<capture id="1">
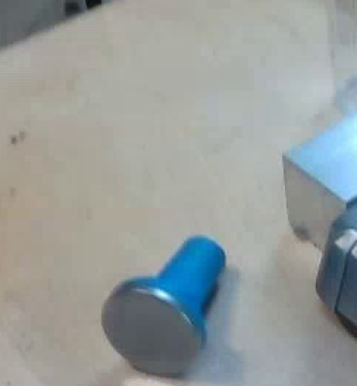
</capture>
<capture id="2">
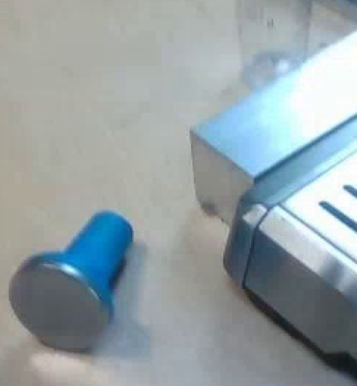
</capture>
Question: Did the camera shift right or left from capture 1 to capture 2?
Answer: Right

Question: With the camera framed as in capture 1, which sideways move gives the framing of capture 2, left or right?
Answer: Right

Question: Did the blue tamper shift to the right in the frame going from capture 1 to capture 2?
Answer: No

